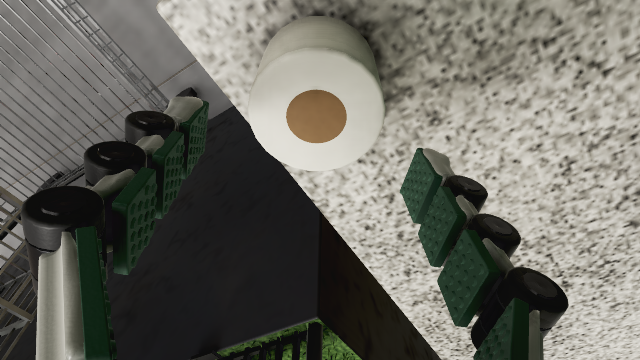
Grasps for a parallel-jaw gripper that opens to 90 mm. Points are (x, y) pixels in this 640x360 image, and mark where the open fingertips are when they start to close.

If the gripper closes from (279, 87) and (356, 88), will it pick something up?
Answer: No

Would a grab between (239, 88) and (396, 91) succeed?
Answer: Yes

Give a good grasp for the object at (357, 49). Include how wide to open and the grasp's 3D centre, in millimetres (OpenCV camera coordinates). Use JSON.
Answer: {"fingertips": [[237, 83], [398, 92]], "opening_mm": 84, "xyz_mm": [-1, -48, 204]}

